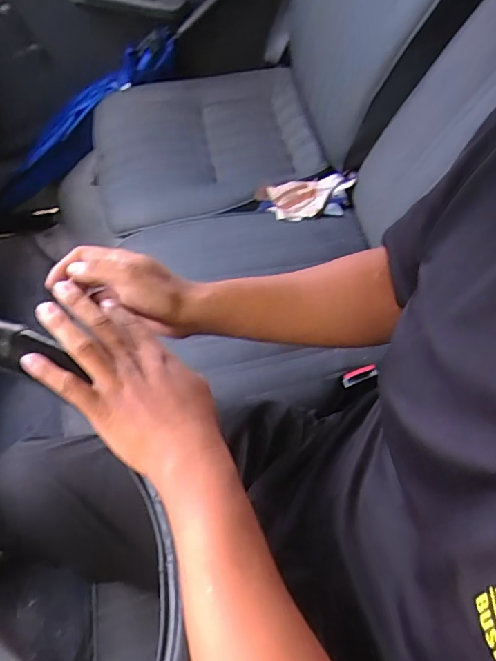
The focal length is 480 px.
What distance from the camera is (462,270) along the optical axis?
29.0cm

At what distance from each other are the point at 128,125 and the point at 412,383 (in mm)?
915

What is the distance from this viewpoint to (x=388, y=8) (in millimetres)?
723

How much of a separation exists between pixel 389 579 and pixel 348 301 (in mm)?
252

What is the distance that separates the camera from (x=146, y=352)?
397 millimetres

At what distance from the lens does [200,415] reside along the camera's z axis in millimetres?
367

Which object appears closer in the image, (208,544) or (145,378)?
(208,544)

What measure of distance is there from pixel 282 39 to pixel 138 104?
1.147 feet

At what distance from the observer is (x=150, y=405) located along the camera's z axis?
36.2 cm

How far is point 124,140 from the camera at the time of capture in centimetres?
99.9

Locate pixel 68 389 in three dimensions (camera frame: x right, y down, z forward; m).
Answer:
(-0.136, 0.045, 0.362)

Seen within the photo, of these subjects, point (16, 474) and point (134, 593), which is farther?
point (134, 593)

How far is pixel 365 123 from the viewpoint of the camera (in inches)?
31.41

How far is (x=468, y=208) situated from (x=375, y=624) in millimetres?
281

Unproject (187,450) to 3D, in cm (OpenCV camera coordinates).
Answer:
(-4.3, 8.6, 34.1)

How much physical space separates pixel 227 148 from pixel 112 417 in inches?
31.03

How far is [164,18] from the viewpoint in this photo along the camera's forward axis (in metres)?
1.044

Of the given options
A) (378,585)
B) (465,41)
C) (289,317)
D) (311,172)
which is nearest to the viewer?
(378,585)

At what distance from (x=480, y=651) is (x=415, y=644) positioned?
0.074 metres

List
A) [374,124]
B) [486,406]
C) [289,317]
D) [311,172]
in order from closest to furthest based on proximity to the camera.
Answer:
[486,406], [289,317], [374,124], [311,172]

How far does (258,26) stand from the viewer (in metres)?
1.110

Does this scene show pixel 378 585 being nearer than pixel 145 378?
Yes

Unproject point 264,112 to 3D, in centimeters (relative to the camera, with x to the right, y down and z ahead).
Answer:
(3.6, -48.3, 105.8)
